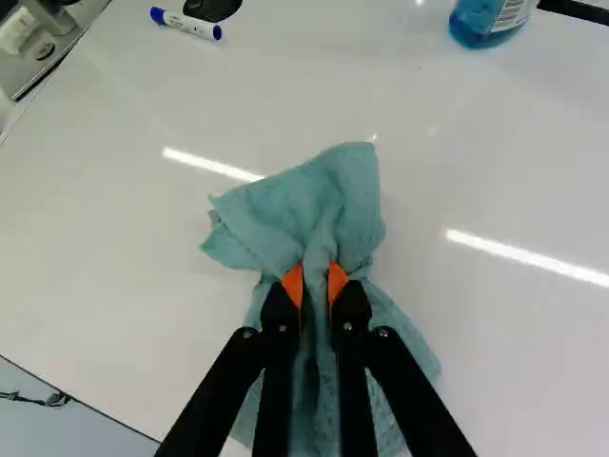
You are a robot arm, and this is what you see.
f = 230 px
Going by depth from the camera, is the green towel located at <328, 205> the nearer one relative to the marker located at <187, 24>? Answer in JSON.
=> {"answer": true}
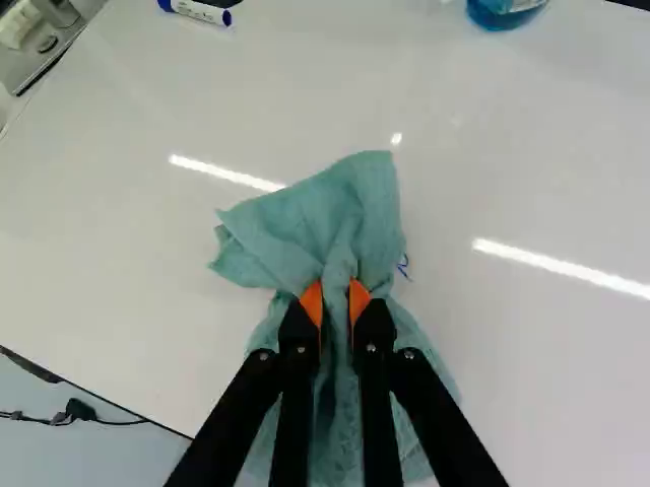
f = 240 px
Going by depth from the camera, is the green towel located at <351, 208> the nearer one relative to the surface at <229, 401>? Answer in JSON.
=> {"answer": false}
